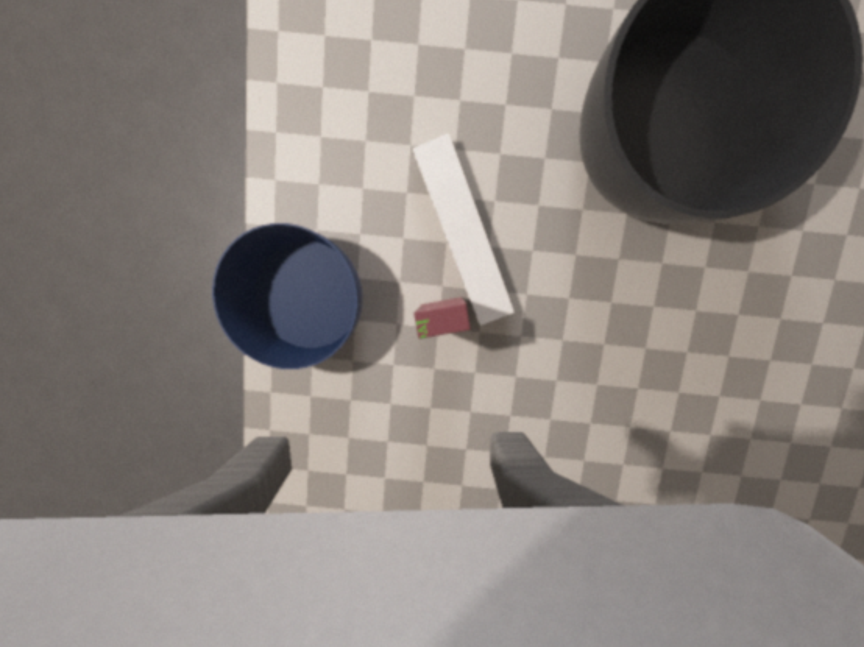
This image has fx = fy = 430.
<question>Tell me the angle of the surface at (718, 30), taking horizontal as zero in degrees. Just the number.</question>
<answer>77</answer>
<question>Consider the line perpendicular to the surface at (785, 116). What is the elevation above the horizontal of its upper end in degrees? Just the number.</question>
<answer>8</answer>
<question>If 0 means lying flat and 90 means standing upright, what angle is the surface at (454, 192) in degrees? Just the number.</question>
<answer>0</answer>
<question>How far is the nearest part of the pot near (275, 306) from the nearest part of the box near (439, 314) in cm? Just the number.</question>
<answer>4</answer>
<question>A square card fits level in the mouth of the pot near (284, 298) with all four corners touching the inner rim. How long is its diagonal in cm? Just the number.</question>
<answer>11</answer>
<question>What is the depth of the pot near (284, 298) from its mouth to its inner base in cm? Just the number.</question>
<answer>5</answer>
